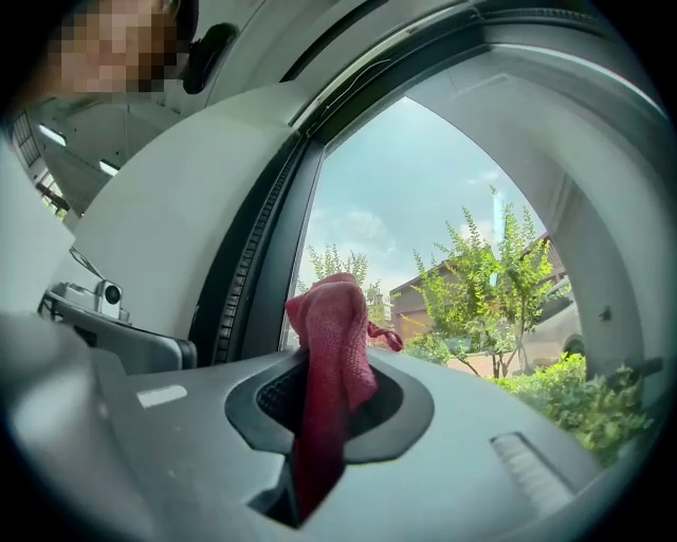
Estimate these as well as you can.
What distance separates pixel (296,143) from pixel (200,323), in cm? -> My estimate is 52.1 cm.
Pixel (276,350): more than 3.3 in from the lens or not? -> Yes.
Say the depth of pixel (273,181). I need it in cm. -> I'd say 30.6 cm.
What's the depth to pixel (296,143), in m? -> The depth is 0.411 m.
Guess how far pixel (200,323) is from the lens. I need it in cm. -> Approximately 17.4 cm.
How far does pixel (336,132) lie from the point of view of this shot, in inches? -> 17.7 in.
